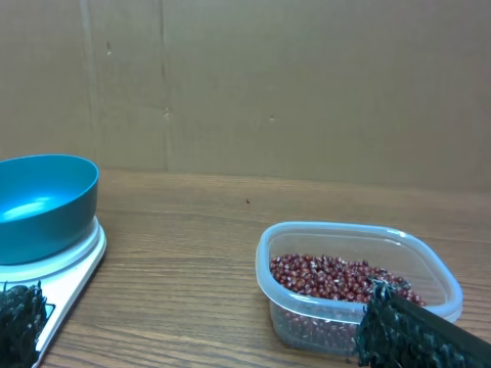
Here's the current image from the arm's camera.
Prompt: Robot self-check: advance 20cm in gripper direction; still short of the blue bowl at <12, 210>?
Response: Yes

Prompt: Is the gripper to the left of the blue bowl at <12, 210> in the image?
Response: No

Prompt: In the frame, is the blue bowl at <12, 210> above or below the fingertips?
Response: Above

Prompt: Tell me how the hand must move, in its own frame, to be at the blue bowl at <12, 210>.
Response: 24.7cm left, 13.3cm down and 29.0cm forward

